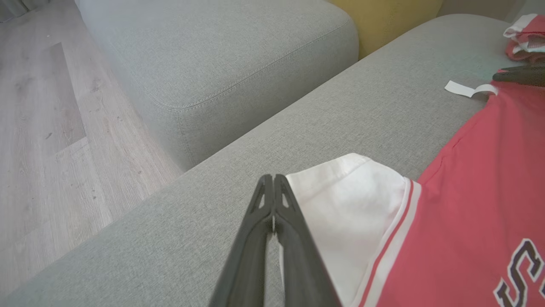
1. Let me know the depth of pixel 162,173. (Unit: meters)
It's about 0.682 meters away.
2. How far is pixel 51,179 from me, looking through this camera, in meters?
Around 0.724 meters.
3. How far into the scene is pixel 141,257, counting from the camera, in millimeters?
Somewhere near 197 millimeters.
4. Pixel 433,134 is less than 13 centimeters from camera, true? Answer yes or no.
no
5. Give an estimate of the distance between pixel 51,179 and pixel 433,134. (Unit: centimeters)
The distance is about 111.4 centimeters.
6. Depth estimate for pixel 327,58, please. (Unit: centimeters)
Somewhere near 49.3 centimeters.
